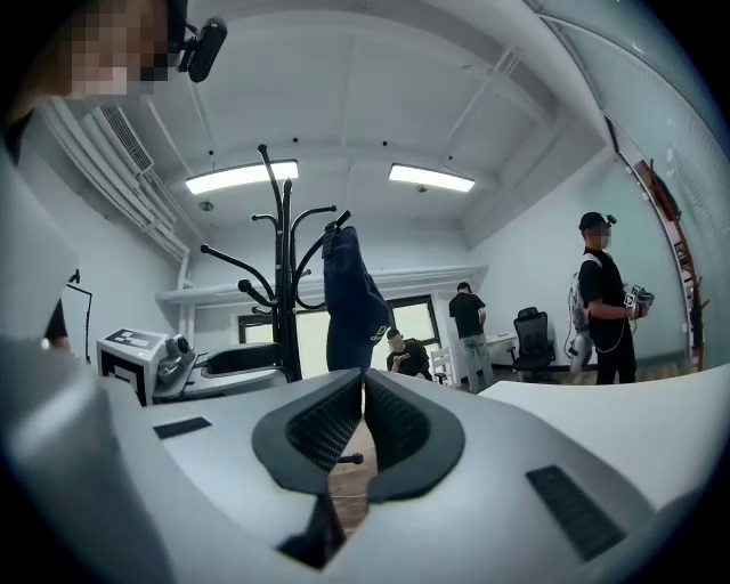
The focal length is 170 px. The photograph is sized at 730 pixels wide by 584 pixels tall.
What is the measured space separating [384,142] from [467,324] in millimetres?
2762

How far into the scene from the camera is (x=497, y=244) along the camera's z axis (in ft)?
9.285

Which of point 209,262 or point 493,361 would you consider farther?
point 493,361

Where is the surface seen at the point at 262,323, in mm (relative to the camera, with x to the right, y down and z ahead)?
(-1807, 619, 2707)

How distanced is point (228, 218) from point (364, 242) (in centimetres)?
242.7

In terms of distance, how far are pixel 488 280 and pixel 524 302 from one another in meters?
0.882

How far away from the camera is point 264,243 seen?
268.0 cm

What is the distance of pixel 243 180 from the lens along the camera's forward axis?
1.383 m

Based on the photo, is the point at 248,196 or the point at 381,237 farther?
the point at 381,237

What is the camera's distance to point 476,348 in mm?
2265

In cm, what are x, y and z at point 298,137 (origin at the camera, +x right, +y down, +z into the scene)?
(-81.1, -178.8, 157.7)

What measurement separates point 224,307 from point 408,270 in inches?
125.40

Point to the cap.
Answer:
[348, 297]

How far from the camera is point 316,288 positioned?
263.8cm

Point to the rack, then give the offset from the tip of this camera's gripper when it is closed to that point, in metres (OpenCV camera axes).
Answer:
[282,273], offset (-0.174, -0.085, 0.240)

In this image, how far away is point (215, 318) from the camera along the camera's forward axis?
92.63 inches

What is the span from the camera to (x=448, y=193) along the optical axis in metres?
2.738

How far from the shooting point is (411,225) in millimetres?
3279

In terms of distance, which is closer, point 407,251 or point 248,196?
point 248,196
